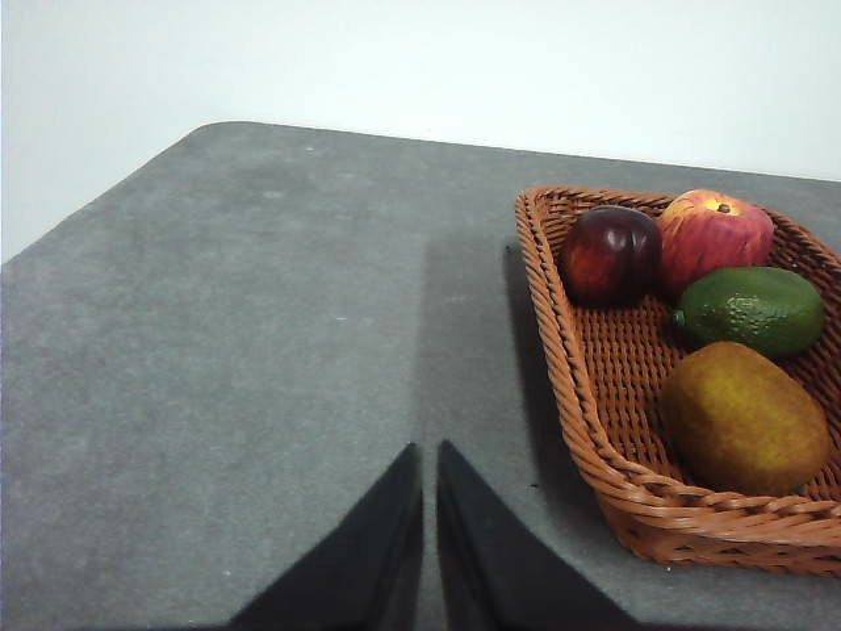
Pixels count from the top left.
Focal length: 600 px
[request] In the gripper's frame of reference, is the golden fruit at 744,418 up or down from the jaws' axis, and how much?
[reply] Down: 5.6 cm.
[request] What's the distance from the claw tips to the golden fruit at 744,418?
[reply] 18.0 cm.
